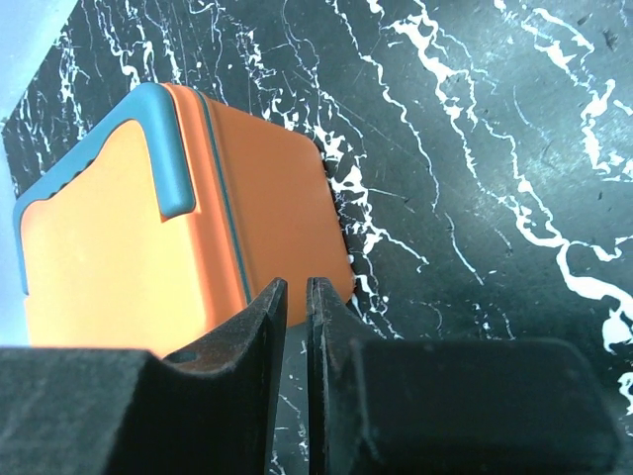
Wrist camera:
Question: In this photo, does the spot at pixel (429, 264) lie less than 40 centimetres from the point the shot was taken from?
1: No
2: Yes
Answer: 2

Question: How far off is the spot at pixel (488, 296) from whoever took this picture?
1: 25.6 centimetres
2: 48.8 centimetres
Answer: 1

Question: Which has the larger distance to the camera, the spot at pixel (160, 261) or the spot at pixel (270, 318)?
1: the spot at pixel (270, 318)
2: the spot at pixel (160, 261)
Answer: 2

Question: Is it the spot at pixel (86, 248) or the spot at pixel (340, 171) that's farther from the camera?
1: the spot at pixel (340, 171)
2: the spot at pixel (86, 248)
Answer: 1

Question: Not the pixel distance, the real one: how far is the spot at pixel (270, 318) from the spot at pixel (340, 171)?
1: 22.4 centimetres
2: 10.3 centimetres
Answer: 1

